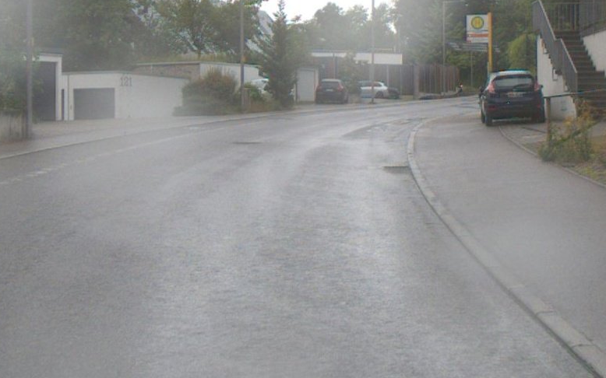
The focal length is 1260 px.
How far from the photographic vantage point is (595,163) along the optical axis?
68.9ft

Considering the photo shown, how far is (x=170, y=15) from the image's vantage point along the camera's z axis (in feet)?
239

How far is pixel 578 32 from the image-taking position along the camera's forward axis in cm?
3911

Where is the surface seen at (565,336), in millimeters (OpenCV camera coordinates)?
(1609, 859, 7902)

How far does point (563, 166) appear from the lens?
21072 millimetres

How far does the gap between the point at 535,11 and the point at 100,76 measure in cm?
2481

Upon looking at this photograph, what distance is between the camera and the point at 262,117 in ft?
166

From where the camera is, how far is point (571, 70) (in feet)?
115

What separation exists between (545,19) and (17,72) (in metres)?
16.7

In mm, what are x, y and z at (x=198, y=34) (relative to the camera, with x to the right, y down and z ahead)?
(-6098, -8571, 72791)

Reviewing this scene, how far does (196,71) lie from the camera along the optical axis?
62.4 meters

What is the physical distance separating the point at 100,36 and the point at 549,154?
46.1 metres

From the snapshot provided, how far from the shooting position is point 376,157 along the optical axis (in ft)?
87.1

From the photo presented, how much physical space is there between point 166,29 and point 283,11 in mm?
9654

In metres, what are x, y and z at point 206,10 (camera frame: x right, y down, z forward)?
(-5.81, -10.18, 74.50)

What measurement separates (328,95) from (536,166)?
182 feet

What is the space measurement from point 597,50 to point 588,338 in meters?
30.5

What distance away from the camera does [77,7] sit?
63.5 meters
